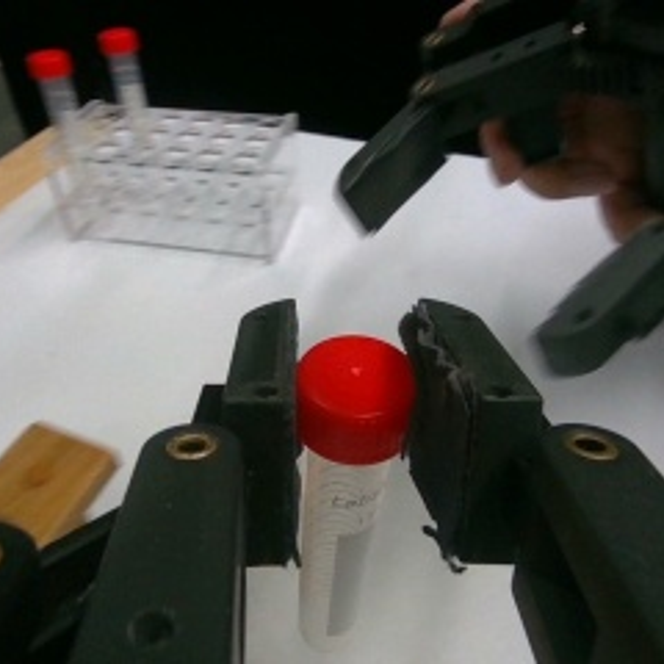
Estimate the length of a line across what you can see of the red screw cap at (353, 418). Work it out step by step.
Real size ≈ 1.8 cm
Opposite edges: (351, 463), (359, 339)
Apparent size = sqrt((359 - 351)^2 + (463 - 339)^2) = 124 px
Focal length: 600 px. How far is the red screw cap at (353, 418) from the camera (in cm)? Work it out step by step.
Distance = focal length * real size / apparent size = 600 * 1.8 / 124 = 8.7 cm
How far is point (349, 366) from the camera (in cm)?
8.8
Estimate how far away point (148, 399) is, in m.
0.329
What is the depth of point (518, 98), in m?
0.187
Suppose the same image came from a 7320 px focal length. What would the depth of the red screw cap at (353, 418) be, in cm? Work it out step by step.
Distance = focal length * real size / apparent size = 7320 * 1.8 / 124 = 106.3 cm
